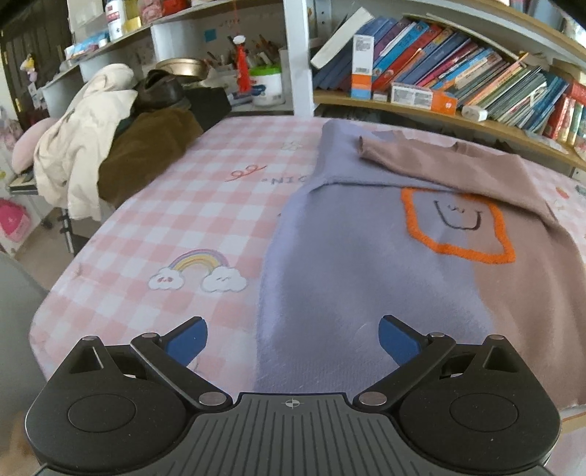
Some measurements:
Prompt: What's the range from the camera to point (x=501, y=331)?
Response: The camera is 17.4 cm from point (x=501, y=331).

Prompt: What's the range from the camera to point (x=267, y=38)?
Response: The camera is 63.1 cm from point (x=267, y=38).

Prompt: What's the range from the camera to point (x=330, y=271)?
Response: The camera is 23.1 cm from point (x=330, y=271).

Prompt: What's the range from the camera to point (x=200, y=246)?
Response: The camera is 27.7 cm from point (x=200, y=246).

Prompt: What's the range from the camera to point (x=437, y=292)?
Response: The camera is 20.9 cm from point (x=437, y=292).

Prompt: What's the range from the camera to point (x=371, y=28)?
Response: The camera is 41.9 cm from point (x=371, y=28).

